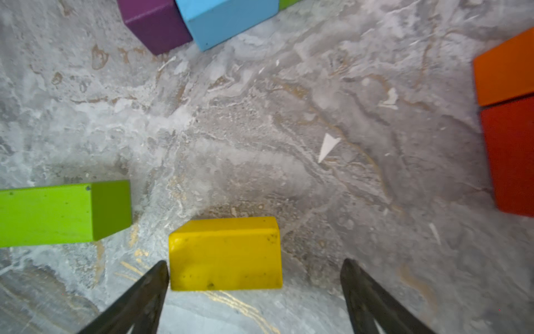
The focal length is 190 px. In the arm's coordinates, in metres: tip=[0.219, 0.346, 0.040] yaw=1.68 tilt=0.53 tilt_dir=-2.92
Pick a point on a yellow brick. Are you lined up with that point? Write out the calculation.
Yellow brick: pixel (224, 253)
Spot straight below the gripper: (257, 271)
Error right in the picture ≈ -0.015 m
Error up in the picture ≈ 0.010 m
Picture right, in the arm's axes = (cos(yaw), sin(yaw)) = (cos(1.68), sin(1.68)) = (-0.109, 0.994)
Picture up, in the arm's axes = (-sin(yaw), cos(yaw)) = (-0.994, -0.109)
Move = error right × picture right + error up × picture up = -0.015 × (-0.109, 0.994) + 0.010 × (-0.994, -0.109) = (-0.008, -0.016) m
Goal = tip + move = (0.219, 0.346) + (-0.008, -0.016) = (0.211, 0.330) m
Distance to move = √((-0.008)² + (-0.016)²) = 0.018 m
Lined up (within 0.02 m)? 0.018 < 0.02, so yes
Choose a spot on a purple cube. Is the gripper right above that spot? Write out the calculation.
Purple cube: pixel (156, 26)
Spot straight below the gripper: (257, 271)
Error right in the picture ≈ -0.060 m
Error up in the picture ≈ 0.125 m
Picture right, in the arm's axes = (cos(yaw), sin(yaw)) = (cos(1.68), sin(1.68)) = (-0.109, 0.994)
Picture up, in the arm's axes = (-sin(yaw), cos(yaw)) = (-0.994, -0.109)
Move = error right × picture right + error up × picture up = -0.060 × (-0.109, 0.994) + 0.125 × (-0.994, -0.109) = (-0.118, -0.073) m
Goal = tip + move = (0.219, 0.346) + (-0.118, -0.073) = (0.101, 0.273) m
Distance to move = √((-0.118)² + (-0.073)²) = 0.139 m
Lined up (within 0.02 m)? 0.139 ≥ 0.02, so no
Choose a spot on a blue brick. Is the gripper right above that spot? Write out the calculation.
Blue brick: pixel (227, 20)
Spot straight below the gripper: (257, 271)
Error right in the picture ≈ -0.020 m
Error up in the picture ≈ 0.132 m
Picture right, in the arm's axes = (cos(yaw), sin(yaw)) = (cos(1.68), sin(1.68)) = (-0.109, 0.994)
Picture up, in the arm's axes = (-sin(yaw), cos(yaw)) = (-0.994, -0.109)
Move = error right × picture right + error up × picture up = -0.020 × (-0.109, 0.994) + 0.132 × (-0.994, -0.109) = (-0.129, -0.034) m
Goal = tip + move = (0.219, 0.346) + (-0.129, -0.034) = (0.090, 0.312) m
Distance to move = √((-0.129)² + (-0.034)²) = 0.133 m
Lined up (within 0.02 m)? 0.133 ≥ 0.02, so no
